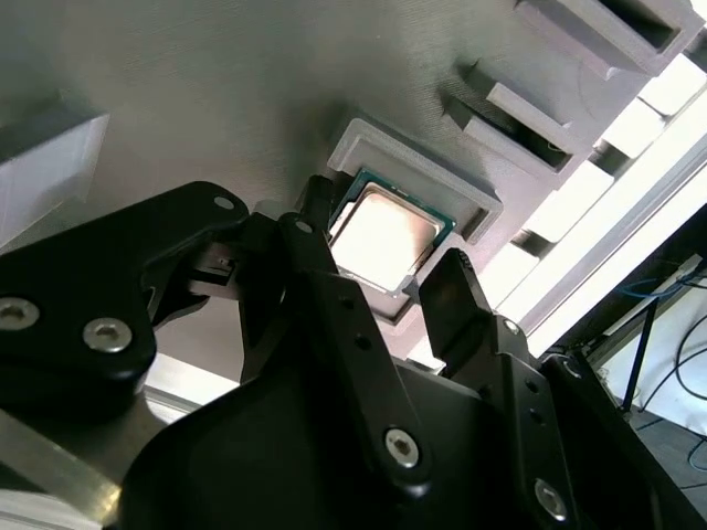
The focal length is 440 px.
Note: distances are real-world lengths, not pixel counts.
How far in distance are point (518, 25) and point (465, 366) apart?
9.8cm

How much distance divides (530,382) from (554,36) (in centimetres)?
9.9

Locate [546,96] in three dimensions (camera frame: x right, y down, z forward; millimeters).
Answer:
(60, -52, 135)

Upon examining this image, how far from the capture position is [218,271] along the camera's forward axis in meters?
0.10

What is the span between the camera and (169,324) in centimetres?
18.4

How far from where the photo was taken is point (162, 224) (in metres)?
0.09

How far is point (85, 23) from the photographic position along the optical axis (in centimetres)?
12.5

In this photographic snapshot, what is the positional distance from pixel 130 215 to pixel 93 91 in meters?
0.07

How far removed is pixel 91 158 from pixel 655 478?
17.5cm

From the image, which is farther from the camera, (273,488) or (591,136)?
(591,136)

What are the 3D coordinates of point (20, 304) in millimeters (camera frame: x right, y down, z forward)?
(-47, 6, 62)

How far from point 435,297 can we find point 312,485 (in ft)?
0.29

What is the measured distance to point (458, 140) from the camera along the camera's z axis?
0.14m

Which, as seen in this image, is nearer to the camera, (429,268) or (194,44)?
(194,44)

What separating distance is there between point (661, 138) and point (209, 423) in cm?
16.7

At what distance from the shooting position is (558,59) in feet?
0.42

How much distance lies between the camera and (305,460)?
0.06 meters

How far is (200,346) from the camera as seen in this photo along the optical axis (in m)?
0.19

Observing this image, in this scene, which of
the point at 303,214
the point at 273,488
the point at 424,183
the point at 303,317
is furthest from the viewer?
the point at 424,183

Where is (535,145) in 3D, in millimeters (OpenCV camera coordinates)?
(53, -34, 127)

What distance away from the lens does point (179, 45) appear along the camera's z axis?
128mm

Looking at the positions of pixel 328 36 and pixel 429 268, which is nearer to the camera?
pixel 328 36

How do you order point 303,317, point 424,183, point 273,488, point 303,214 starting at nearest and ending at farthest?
1. point 273,488
2. point 303,317
3. point 303,214
4. point 424,183
